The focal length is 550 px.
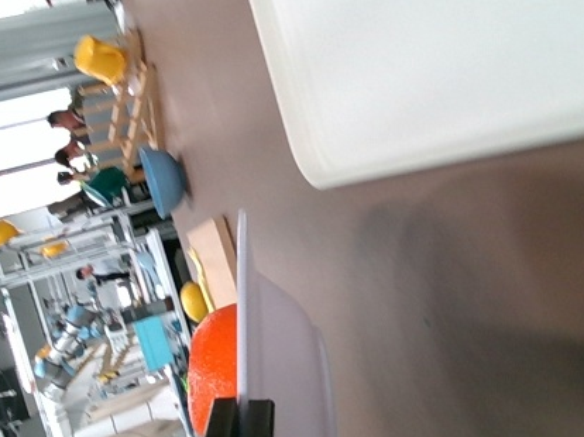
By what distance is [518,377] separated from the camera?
0.810 ft

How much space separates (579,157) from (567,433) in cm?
11.8

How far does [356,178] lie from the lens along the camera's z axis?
32.2 centimetres

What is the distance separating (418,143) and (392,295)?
4.51 inches

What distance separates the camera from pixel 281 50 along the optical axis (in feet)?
1.272

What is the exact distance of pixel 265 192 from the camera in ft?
1.789

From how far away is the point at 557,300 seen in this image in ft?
0.705

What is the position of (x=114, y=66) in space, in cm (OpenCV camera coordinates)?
(-33.2, -28.4, 101.7)

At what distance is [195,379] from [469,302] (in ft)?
0.449

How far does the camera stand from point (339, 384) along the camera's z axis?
49.4 cm

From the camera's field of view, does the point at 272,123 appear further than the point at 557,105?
Yes

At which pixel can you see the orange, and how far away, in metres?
[216, 365], 0.222 metres

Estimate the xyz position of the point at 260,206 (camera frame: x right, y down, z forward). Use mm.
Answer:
(-34, -13, 582)

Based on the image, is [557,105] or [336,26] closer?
[557,105]

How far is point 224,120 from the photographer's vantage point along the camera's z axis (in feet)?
2.023

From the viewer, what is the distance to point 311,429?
0.182m

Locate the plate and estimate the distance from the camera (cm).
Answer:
(284, 354), 19.1 cm

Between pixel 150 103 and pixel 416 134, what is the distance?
0.849 meters

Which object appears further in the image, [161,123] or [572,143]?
[161,123]
